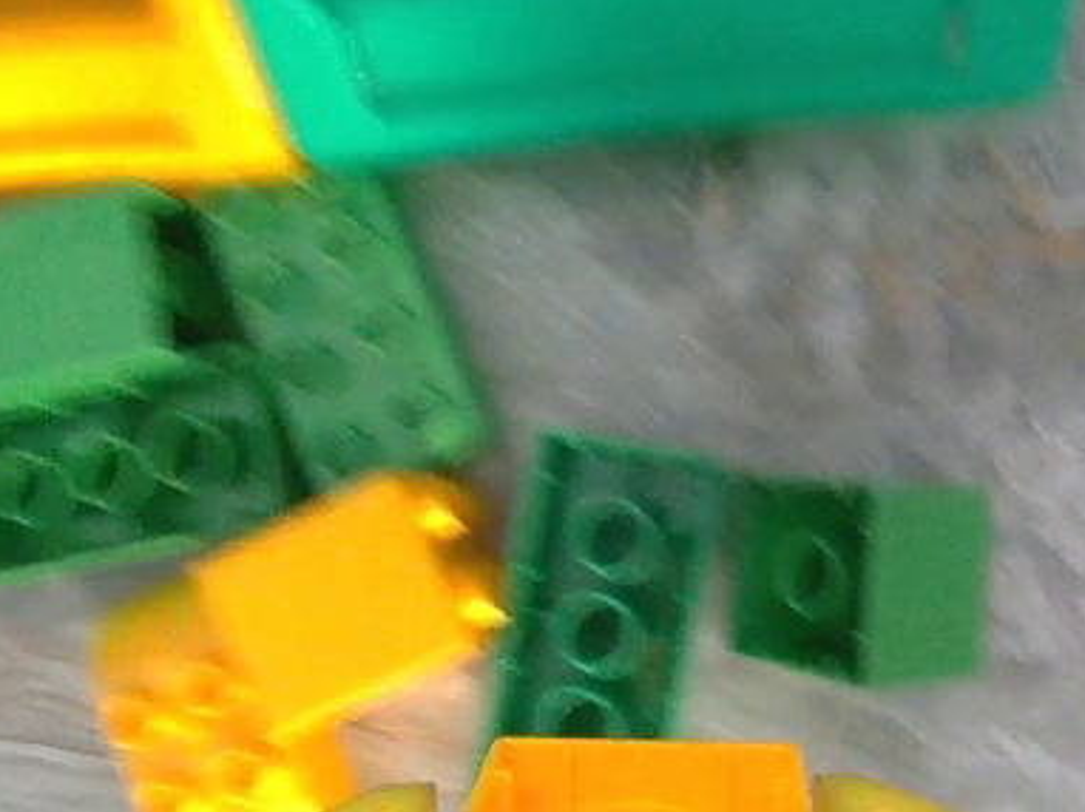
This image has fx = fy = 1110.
Which side of centre, right or left, is the only one the yellow-orange lego @ (364, 594) is absent from?
a. left
b. right
Answer:
b
Which side of centre, left or right, is the only one the yellow-orange lego @ (364, 594) is absent from?
a. right
b. left
Answer:
a
